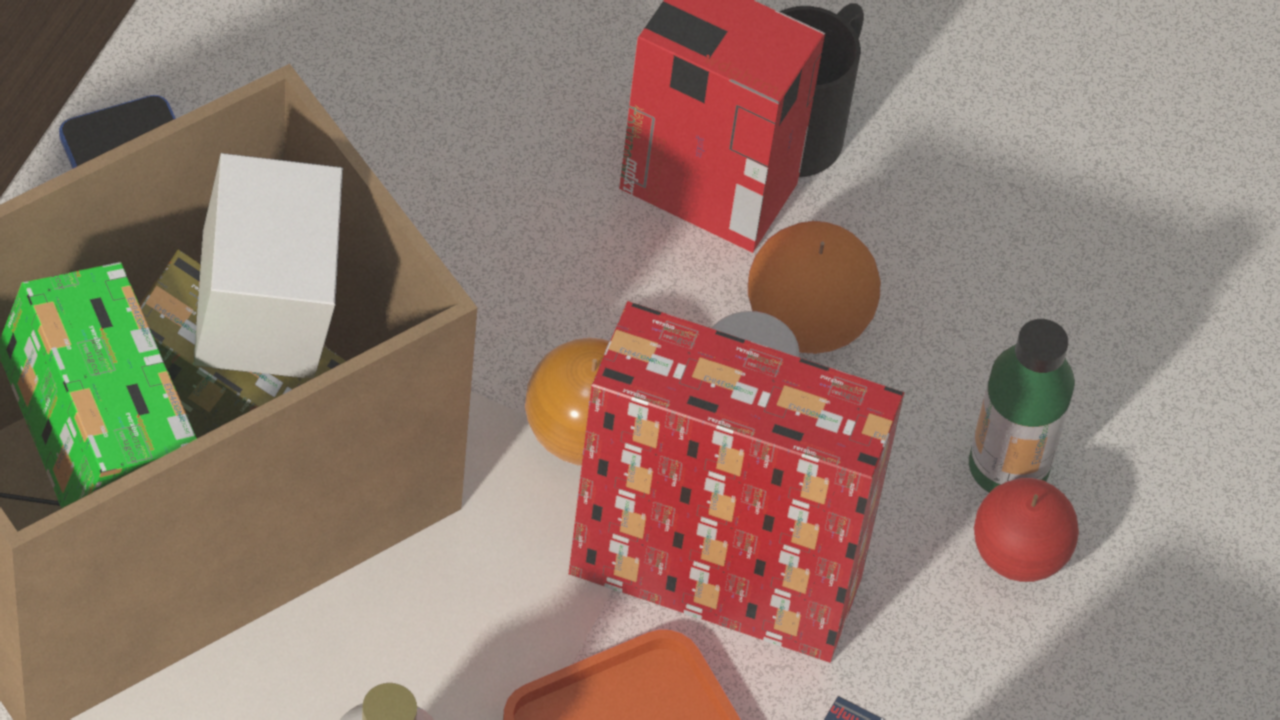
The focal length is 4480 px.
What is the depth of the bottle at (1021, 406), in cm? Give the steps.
Physical size ≈ 5.0 cm
Opposite edges: (984, 396), (1065, 419)
Size in the image = √((1065 − 984)² + (419 − 396)²) = 84 px
Distance from the camera = focal length × physical size ÷ size in the image = 4480 × 5.0 ÷ 84 = 266.7 cm
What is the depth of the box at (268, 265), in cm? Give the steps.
Physical size ≈ 12.2 cm
Opposite edges: (257, 371), (280, 161)
Size in the image = √((280 − 257)² + (371 − 161)²) = 211 px
Distance from the camera = focal length × physical size ÷ size in the image = 4480 × 12.2 ÷ 211 = 259.0 cm
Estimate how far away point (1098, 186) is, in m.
2.873
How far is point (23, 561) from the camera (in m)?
2.432
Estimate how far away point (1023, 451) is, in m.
2.693
